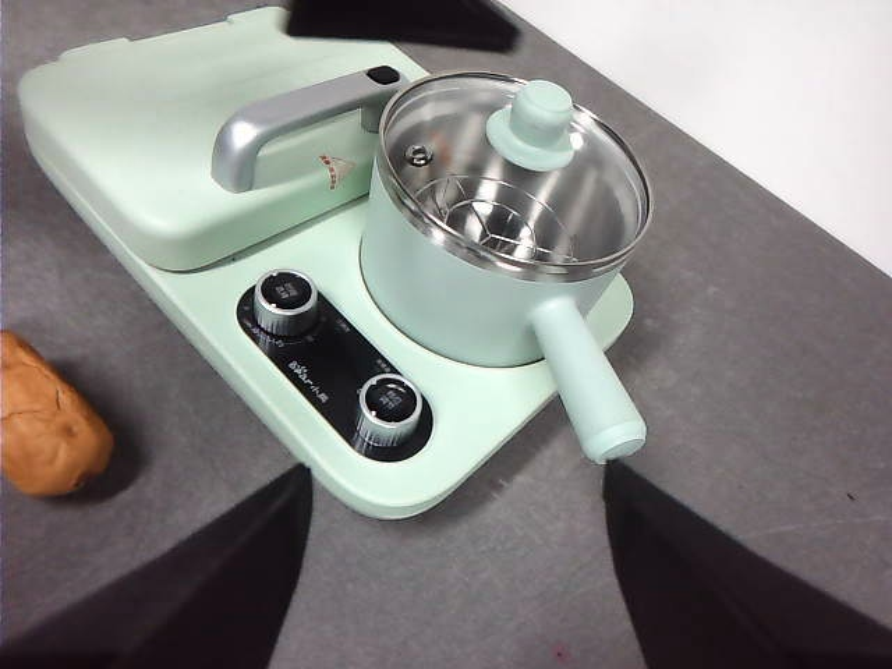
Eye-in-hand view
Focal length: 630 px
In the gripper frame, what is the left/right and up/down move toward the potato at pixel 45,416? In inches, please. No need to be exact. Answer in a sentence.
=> The in-plane displacement from the gripper axis to the potato at pixel 45,416 amounts to 8 inches left and 3 inches down.
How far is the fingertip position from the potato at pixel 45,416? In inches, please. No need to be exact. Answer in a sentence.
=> Distance from the claw tips to the potato at pixel 45,416 is estimated at 11 inches.
